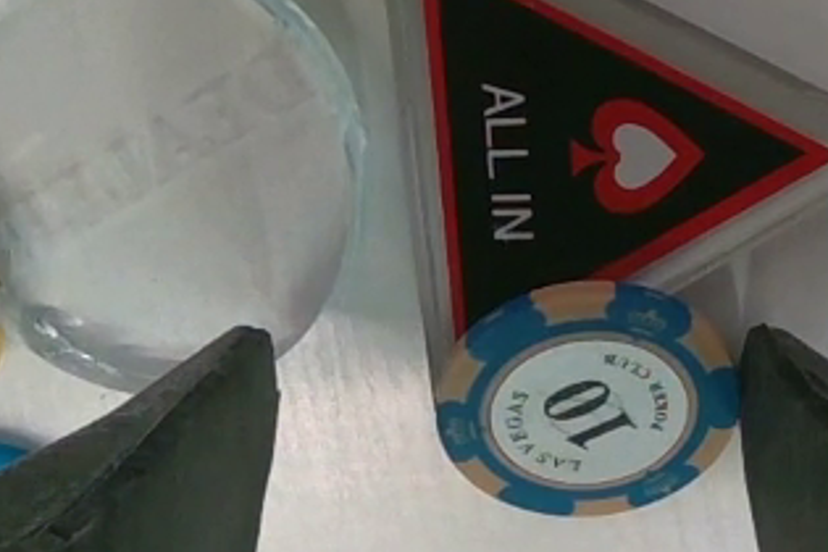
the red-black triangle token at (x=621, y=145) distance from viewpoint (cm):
13.9
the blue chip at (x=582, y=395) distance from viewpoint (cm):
14.3
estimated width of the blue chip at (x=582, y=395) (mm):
38
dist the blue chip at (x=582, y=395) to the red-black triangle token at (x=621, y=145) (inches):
1.2
